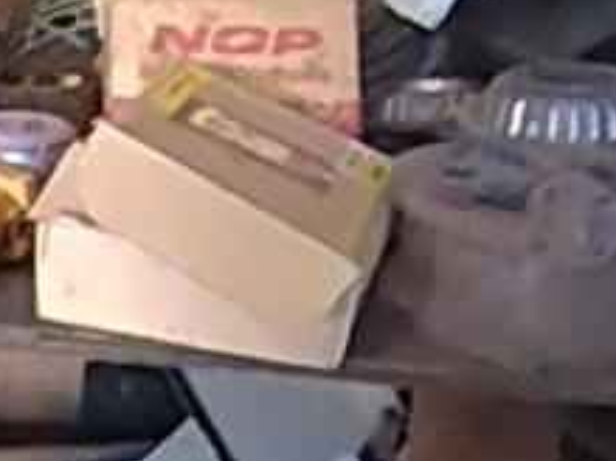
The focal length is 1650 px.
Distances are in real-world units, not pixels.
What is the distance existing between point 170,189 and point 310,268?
0.331 ft

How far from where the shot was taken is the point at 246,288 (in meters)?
1.011

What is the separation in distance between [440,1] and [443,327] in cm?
38.7

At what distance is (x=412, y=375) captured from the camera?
3.620 feet

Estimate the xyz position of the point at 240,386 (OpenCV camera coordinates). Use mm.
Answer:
(-70, 160, 1699)

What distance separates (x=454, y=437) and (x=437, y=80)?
0.318 meters

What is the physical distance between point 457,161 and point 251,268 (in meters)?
0.235

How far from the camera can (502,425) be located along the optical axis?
1.252 m

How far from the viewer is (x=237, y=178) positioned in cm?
110.7

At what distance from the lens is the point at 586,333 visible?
116.5cm

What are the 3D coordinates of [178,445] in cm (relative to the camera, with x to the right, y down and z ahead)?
(-13.8, 22.7, 175.2)

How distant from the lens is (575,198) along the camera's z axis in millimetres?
1090

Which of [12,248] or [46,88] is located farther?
[46,88]

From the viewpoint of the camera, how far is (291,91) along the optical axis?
1.344 m

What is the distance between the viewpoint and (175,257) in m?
1.011

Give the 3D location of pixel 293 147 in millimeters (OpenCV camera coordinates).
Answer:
(-11, -61, 1212)

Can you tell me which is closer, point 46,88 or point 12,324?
point 12,324

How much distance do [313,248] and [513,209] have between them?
0.540 ft

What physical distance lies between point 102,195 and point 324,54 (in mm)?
385

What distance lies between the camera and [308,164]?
47.05 inches
